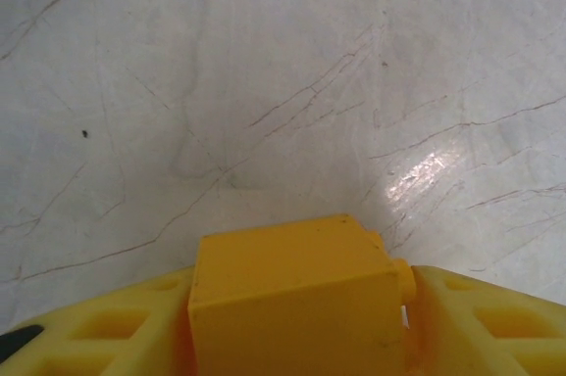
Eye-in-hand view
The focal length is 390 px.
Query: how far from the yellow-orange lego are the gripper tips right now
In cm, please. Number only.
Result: 2.4
